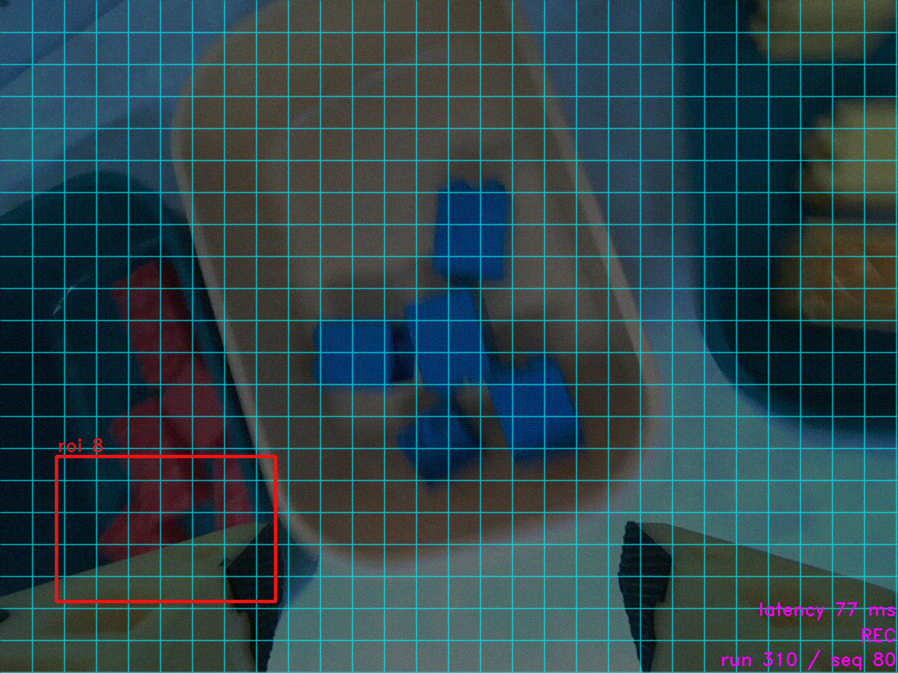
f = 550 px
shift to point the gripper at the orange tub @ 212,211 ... 4.5 inches to the left, 0.6 inches up
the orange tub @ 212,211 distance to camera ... 10.5 inches
